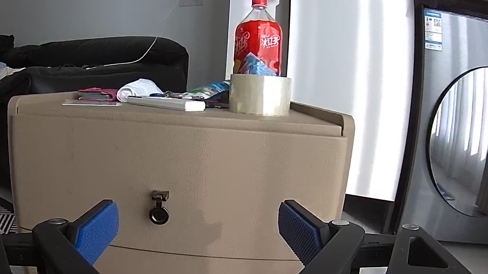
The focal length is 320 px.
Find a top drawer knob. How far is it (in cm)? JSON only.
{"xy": [159, 215], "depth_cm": 34.5}
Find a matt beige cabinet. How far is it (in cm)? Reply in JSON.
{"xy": [179, 170], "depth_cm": 34.9}
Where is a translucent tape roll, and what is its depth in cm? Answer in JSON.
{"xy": [260, 94], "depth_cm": 42.3}
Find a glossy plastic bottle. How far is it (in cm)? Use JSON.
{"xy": [259, 40], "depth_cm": 55.0}
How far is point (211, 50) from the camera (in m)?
1.853
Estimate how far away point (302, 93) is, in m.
1.082
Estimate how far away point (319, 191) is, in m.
0.343
